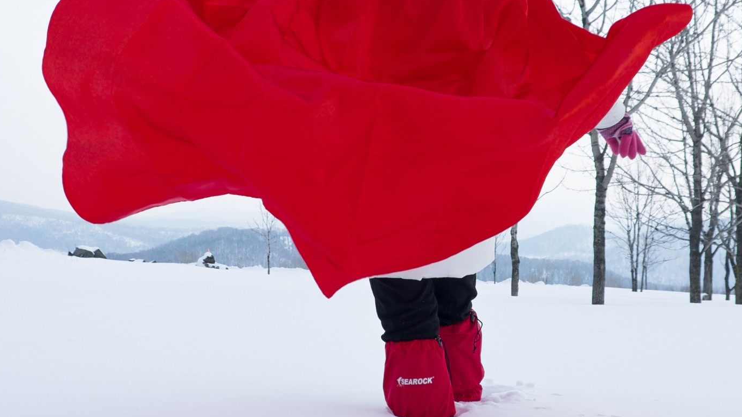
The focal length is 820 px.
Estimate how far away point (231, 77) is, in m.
2.020
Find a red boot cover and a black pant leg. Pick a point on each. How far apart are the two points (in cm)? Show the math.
Red boot cover: at (465, 356), depth ≈ 250.8 cm
Black pant leg: at (406, 308), depth ≈ 226.7 cm
Offset in the image plane ≈ 25.6 cm
Depth offset = 250.8 - 226.7 = 24.1 cm
Distance = √(offset in the image plane² + depth offset²) = √(25.6² + 24.1²) = 35.2 cm
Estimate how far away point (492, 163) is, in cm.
203.7
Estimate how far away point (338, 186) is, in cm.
202.0
